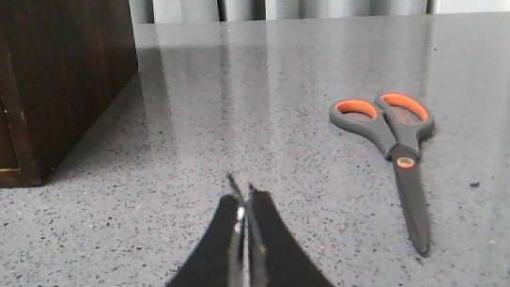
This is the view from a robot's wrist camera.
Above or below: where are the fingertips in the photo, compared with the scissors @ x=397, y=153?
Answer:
The fingertips appear below the scissors @ x=397, y=153 in the photo.
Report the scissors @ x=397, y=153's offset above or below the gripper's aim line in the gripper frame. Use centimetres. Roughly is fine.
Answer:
Move 7 centimetres down.
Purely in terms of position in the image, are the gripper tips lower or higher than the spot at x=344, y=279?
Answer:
The gripper tips are higher in the image.
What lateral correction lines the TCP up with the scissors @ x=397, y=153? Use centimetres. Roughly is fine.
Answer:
Should be 11 centimetres to the right.
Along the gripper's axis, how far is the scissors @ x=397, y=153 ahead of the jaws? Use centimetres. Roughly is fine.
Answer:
18 centimetres more.
